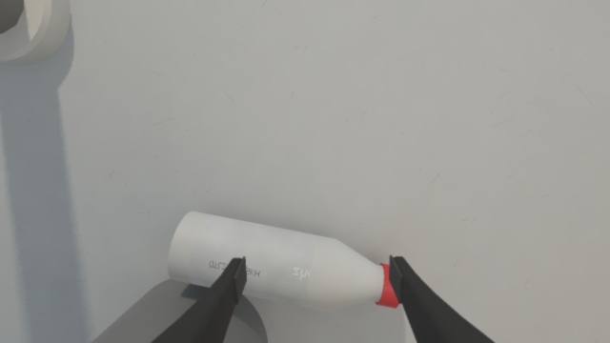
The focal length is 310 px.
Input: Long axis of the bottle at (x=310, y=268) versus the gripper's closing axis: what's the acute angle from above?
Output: 11 deg
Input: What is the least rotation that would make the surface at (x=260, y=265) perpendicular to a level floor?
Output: 73 deg
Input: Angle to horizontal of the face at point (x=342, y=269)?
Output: 42 deg
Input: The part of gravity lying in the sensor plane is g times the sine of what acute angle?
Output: 9 deg
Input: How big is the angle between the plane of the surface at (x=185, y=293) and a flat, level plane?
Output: 90 deg
